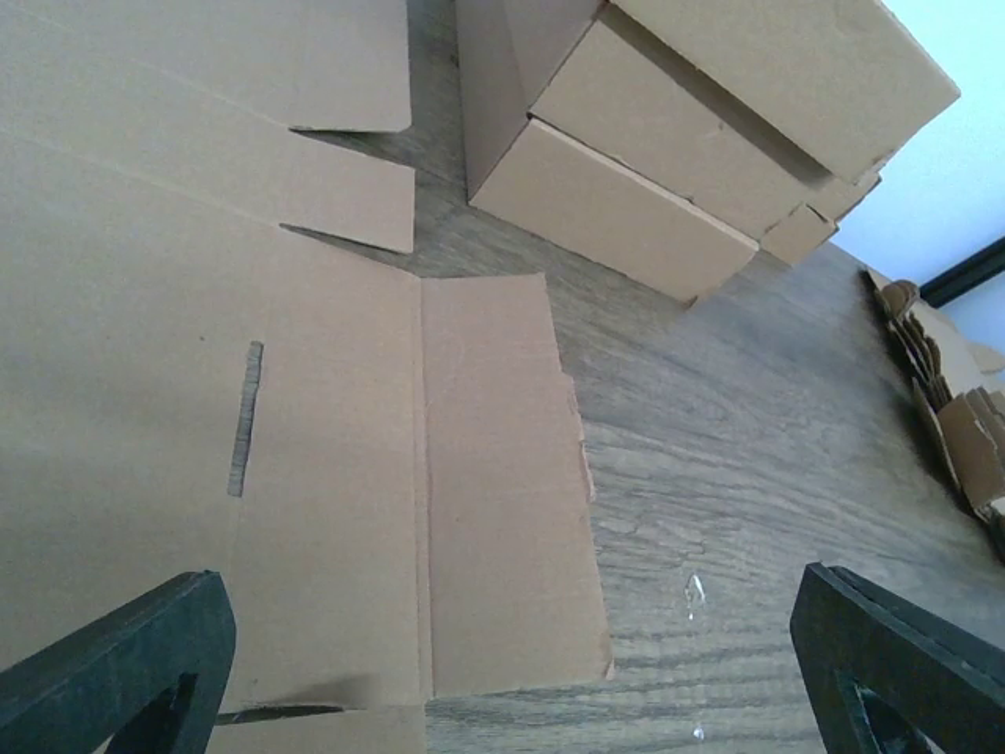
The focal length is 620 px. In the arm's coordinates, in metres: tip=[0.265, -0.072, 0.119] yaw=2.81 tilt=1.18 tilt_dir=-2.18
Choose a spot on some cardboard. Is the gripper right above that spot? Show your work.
Cardboard: at (833, 71)
Where the gripper would land: (307, 710)
Error right in the image ≈ 0.146 m
Error up in the image ≈ 0.252 m
Image right, in the arm's axes = (cos(yaw), sin(yaw)) = (cos(2.81), sin(2.81)) = (-0.946, 0.326)
Image up, in the arm's axes = (-sin(yaw), cos(yaw)) = (-0.326, -0.946)
Move = error right * image right + error up * image up = 0.146 * (-0.946, 0.326) + 0.252 * (-0.326, -0.946) = (-0.220, -0.191) m
Goal = tip + move = (0.265, -0.072) + (-0.220, -0.191) = (0.045, -0.263) m
Length of the move = sqrt((-0.220)^2 + (-0.191)^2) = 0.291 m
Lined up (within 0.02 m)? 0.291 >= 0.02, so no
